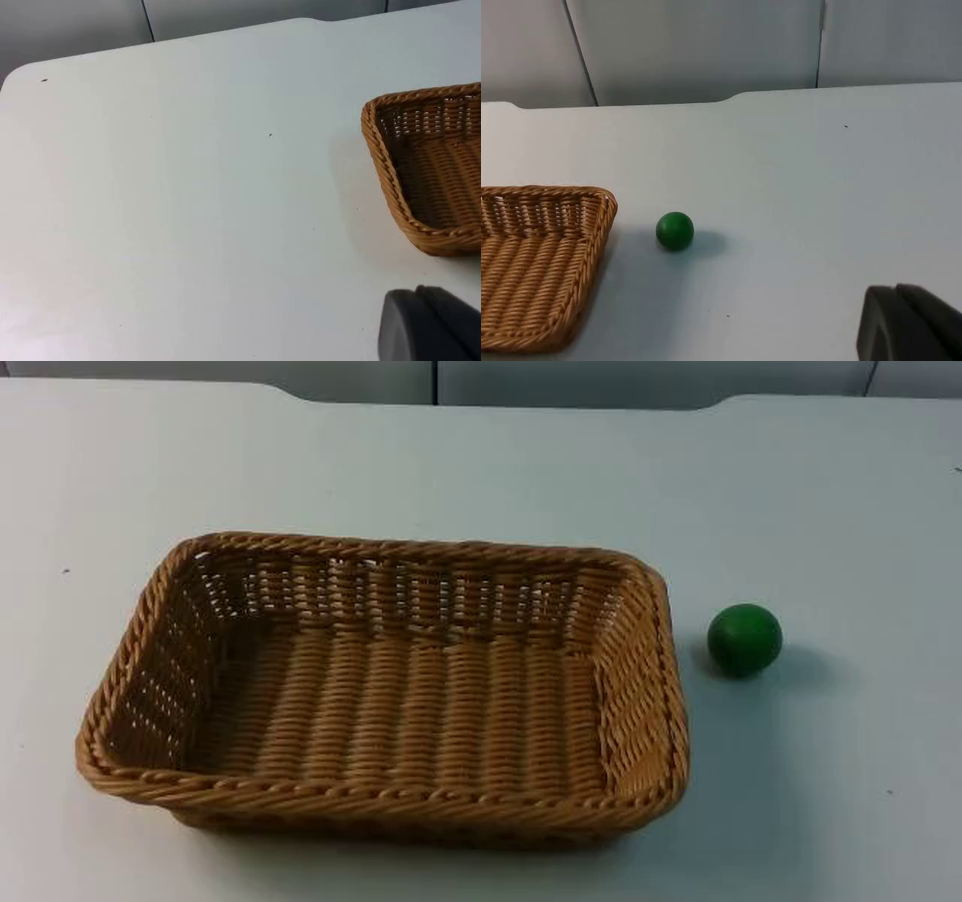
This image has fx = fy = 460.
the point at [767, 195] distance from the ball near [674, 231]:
14.6 cm
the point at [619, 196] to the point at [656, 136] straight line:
14.1 cm
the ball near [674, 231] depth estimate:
52.0 cm
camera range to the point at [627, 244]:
55.5 cm
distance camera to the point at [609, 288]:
50.9 cm
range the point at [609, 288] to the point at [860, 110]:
47.3 cm
